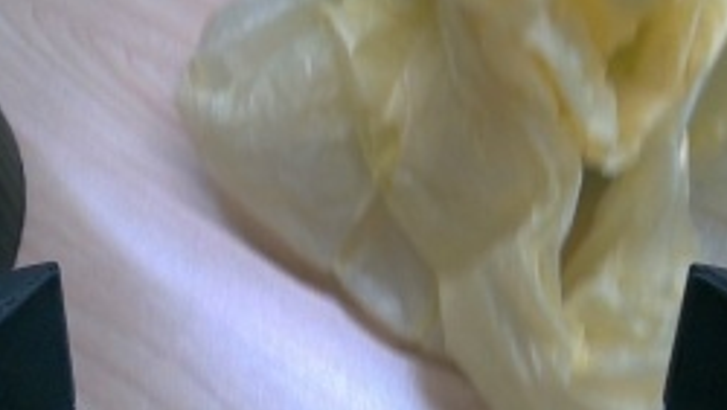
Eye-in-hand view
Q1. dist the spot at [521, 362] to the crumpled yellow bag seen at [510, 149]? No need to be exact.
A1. 6 centimeters.

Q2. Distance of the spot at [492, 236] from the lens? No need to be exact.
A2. 18 centimeters.

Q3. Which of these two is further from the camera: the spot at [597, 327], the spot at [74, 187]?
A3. The spot at [74, 187].

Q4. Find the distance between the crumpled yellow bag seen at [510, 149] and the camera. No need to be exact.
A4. 17 centimeters.

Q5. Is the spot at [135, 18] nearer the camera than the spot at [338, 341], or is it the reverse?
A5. The spot at [338, 341].

